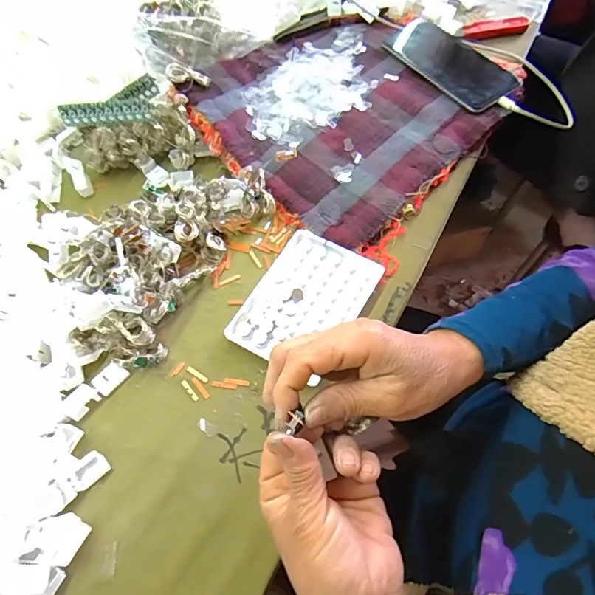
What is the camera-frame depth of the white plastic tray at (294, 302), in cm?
38.6
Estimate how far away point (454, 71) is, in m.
0.502
